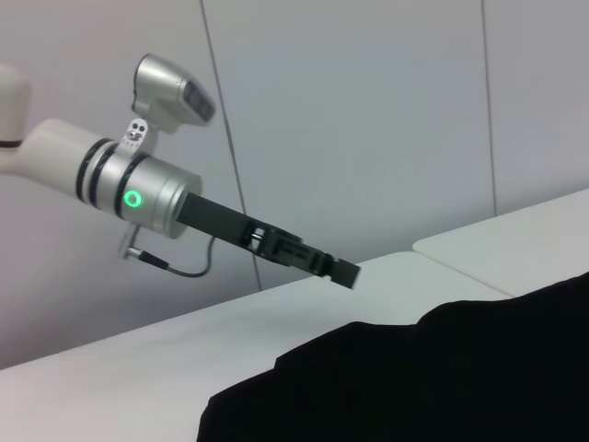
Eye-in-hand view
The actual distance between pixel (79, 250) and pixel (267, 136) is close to 11 in.
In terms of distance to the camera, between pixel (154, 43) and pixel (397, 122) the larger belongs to pixel (397, 122).
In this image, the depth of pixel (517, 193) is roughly 35 in.
